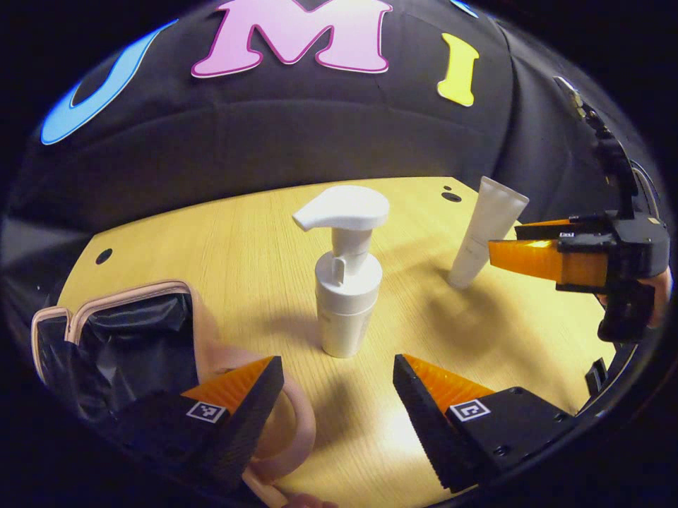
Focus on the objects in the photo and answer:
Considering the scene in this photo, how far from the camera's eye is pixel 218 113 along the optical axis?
275 mm

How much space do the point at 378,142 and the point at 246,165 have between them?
0.283 meters

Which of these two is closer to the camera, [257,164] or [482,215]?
[482,215]

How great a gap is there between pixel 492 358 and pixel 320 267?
276 millimetres

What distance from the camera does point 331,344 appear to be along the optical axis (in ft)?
0.691

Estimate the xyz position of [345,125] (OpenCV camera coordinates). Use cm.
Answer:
(1.2, -28.8, 38.4)

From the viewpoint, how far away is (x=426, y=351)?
0.245 meters

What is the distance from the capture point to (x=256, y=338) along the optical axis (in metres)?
0.254

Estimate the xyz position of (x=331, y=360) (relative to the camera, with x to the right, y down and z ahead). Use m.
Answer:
(-0.009, 0.138, 0.237)

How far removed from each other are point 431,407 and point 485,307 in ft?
0.947

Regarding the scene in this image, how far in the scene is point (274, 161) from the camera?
403mm

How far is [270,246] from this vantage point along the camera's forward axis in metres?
0.386

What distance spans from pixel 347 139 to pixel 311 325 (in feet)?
1.304

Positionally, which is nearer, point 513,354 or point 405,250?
point 513,354

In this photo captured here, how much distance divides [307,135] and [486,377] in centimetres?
53.1

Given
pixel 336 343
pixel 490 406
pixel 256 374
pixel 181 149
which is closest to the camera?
pixel 490 406

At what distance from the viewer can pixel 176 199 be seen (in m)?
0.380

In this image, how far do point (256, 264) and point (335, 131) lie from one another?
0.319 m

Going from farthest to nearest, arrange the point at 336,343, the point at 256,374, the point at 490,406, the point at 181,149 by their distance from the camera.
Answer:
the point at 181,149 > the point at 336,343 > the point at 256,374 > the point at 490,406

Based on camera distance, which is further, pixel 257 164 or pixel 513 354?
pixel 257 164

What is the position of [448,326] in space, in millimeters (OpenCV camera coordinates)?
(148, 111, 271)

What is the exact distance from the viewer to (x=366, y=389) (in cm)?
20.8

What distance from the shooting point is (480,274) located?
1.127ft
